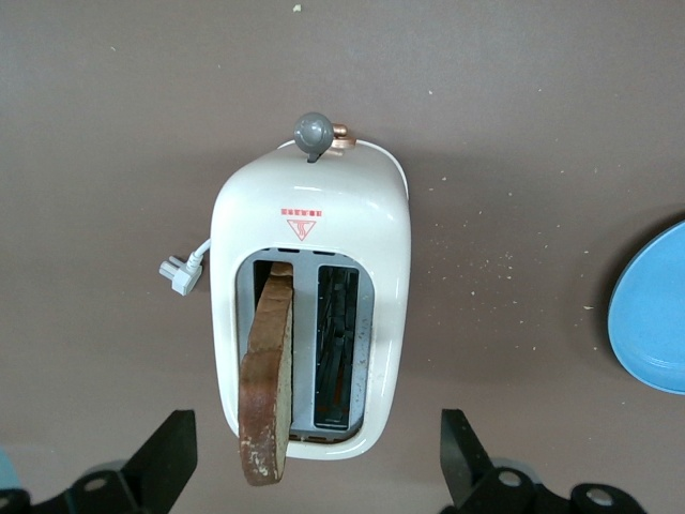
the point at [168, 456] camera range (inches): 5.0
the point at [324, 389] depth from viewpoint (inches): 12.1
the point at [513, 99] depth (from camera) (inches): 14.1
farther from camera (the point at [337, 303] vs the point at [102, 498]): point at [337, 303]
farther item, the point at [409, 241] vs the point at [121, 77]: point at [121, 77]
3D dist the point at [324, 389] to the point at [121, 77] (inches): 13.1
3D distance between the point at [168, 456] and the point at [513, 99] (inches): 14.4
